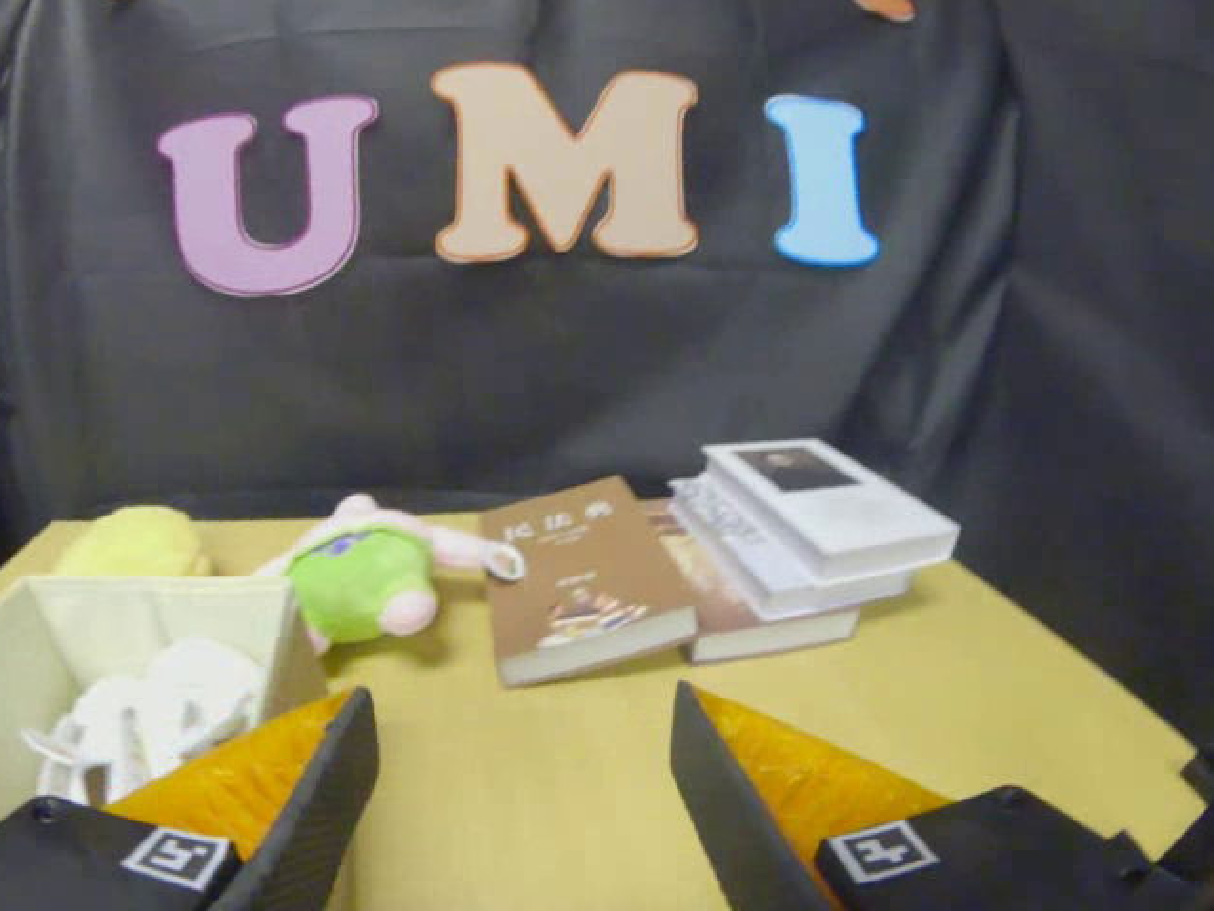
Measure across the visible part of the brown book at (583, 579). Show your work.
Physical span ~ 16.4 cm
Edges: (491, 605), (671, 556)
Span in the image = sqrt((671 - 491)**2 + (605 - 556)**2) = 187 px
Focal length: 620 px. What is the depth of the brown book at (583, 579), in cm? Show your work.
Distance = focal length * physical span / span in the image = 620 * 16.4 / 187 = 54.4 cm
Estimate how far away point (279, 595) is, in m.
0.320
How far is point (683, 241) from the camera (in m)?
0.795
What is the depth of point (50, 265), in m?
0.667
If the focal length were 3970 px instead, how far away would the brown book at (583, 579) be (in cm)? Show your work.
Distance = focal length * physical span / span in the image = 3970 * 16.4 / 187 = 348.2 cm
